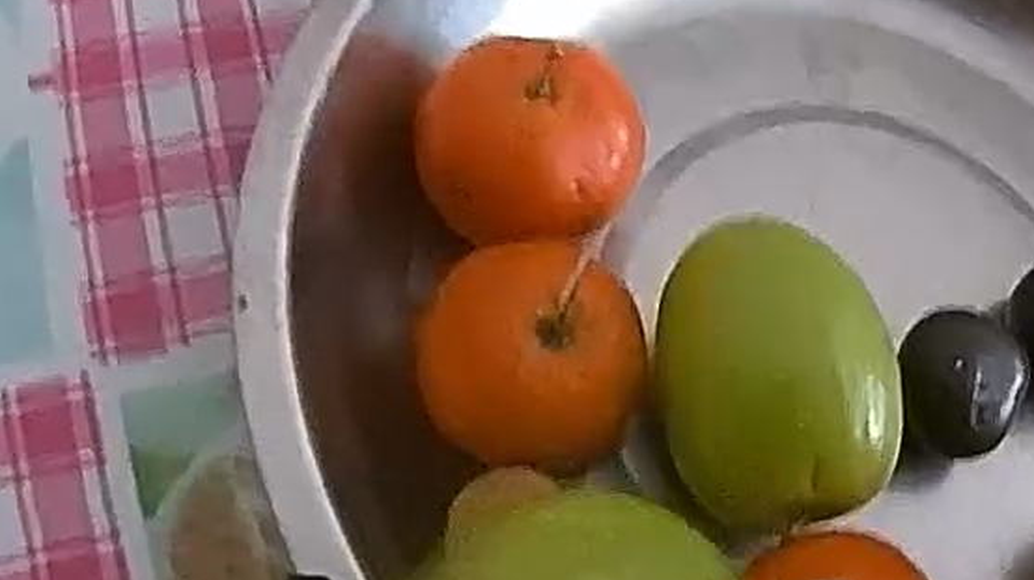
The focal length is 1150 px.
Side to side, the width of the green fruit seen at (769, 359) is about 3.8 centimetres.
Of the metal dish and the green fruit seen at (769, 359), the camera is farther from the metal dish.
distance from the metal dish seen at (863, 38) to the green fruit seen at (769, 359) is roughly 11.2 centimetres
